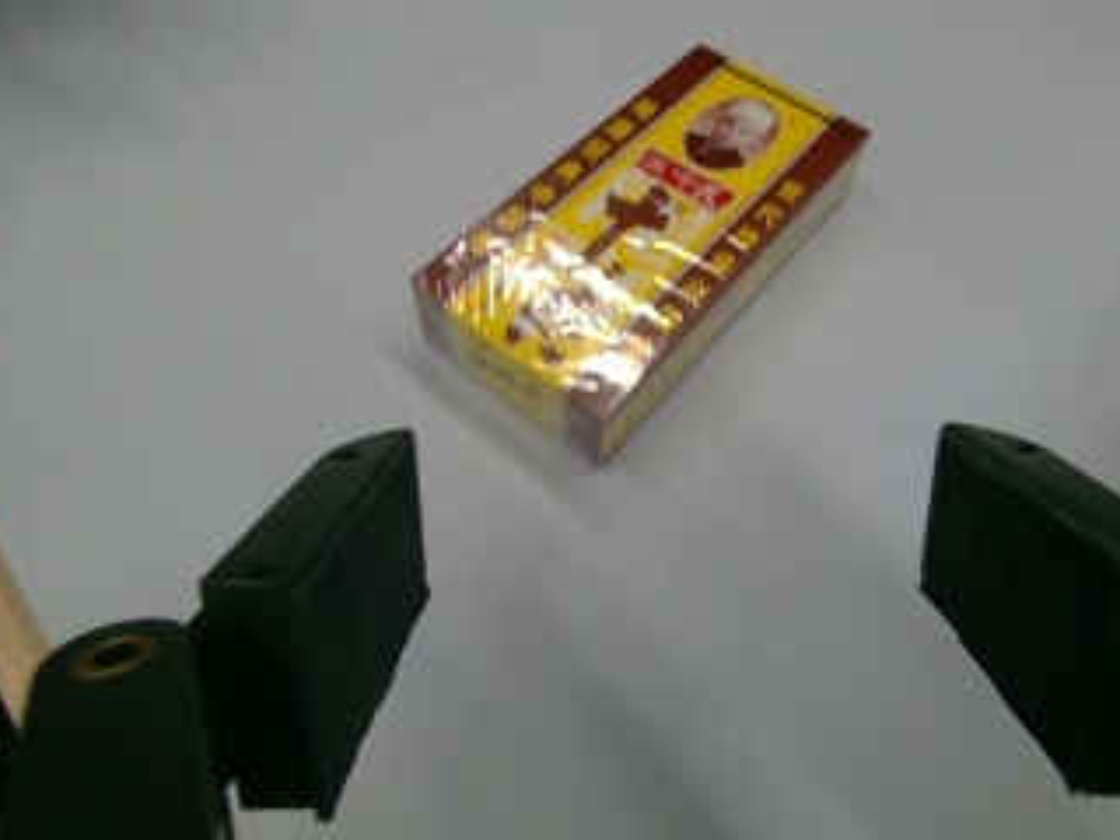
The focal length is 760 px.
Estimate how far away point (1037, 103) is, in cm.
25.4
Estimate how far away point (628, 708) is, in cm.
15.6
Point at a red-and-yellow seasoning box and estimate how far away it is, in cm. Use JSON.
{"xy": [582, 292], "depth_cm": 17.5}
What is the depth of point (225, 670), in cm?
6.6
